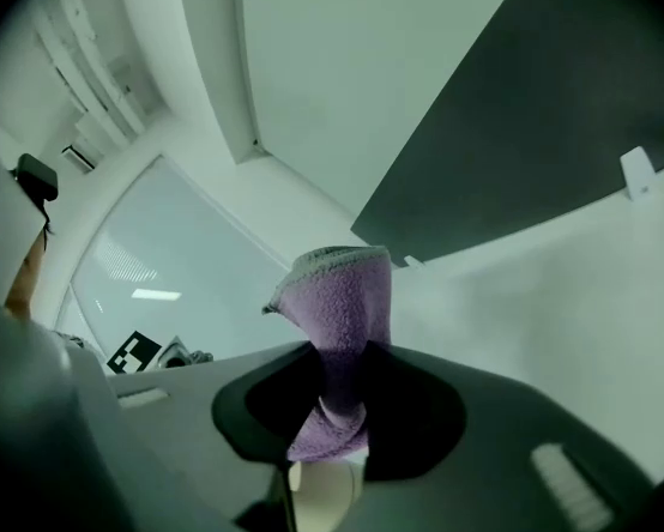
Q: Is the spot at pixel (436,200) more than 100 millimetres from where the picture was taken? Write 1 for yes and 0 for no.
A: 1
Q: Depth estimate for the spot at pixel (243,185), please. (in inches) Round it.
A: From where the picture was taken, the spot at pixel (243,185) is about 37 inches away.
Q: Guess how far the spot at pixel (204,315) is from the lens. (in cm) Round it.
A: The camera sees the spot at pixel (204,315) at a depth of 86 centimetres.
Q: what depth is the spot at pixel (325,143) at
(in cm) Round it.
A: The camera is separated from the spot at pixel (325,143) by 63 centimetres.
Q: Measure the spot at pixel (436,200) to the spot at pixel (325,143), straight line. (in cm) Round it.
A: Measured point to point, the spot at pixel (436,200) and the spot at pixel (325,143) are 53 centimetres apart.
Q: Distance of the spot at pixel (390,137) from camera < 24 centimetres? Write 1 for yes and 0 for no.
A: 0
